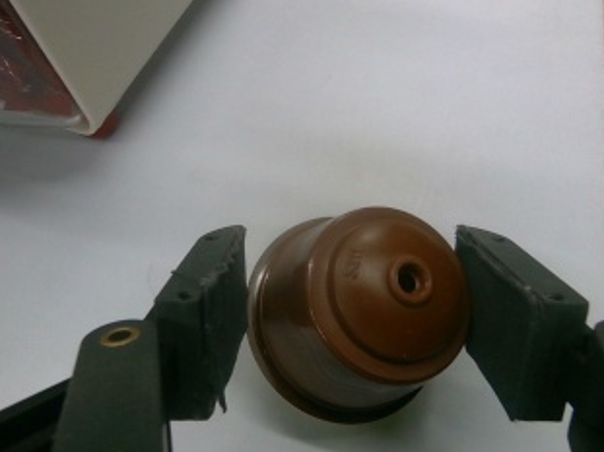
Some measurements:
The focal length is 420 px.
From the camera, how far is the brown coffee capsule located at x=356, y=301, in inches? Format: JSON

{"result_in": 3.0}

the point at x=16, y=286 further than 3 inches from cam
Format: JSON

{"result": true}

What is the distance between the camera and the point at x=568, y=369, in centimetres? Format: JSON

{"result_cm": 7.0}

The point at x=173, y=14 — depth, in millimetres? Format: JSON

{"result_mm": 173}

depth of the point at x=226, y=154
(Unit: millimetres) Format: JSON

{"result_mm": 164}

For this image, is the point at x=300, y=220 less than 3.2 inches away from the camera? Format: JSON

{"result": false}

